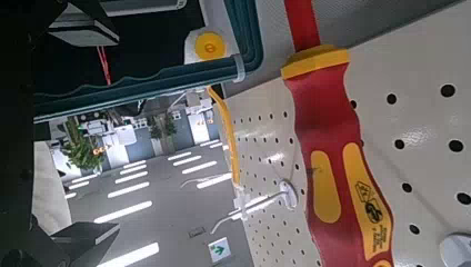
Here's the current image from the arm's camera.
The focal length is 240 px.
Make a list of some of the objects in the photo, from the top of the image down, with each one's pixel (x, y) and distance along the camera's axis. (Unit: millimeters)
1. yellow round button: [209, 46], 210 mm
2. white pegboard: [408, 86], 136 mm
3. yellow plastic strip: [226, 116], 259 mm
4. green plant: [170, 128], 5471 mm
5. green plant: [79, 150], 5217 mm
6. ceiling light: [140, 186], 4359 mm
7. yellow plastic strip: [327, 205], 85 mm
8. yellow plastic strip: [374, 220], 81 mm

